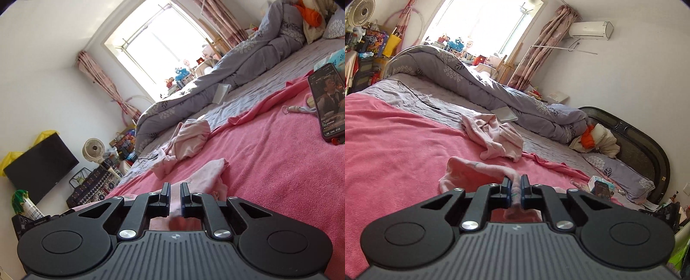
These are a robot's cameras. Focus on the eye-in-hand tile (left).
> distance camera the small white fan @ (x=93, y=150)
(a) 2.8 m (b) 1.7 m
(b)
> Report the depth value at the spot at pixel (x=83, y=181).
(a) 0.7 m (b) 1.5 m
(b)
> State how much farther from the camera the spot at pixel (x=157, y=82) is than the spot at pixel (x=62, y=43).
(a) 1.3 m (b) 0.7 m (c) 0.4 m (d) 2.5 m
(a)
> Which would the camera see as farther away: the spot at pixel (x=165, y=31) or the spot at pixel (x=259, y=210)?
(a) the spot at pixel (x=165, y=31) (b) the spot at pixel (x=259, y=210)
(a)
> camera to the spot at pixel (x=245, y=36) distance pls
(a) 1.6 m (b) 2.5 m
(a)
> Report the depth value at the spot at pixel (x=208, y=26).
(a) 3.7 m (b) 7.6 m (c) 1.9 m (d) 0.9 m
(c)
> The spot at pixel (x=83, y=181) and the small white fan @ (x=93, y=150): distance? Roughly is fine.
0.4 m
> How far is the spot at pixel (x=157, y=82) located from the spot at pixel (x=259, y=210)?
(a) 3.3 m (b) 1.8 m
(a)
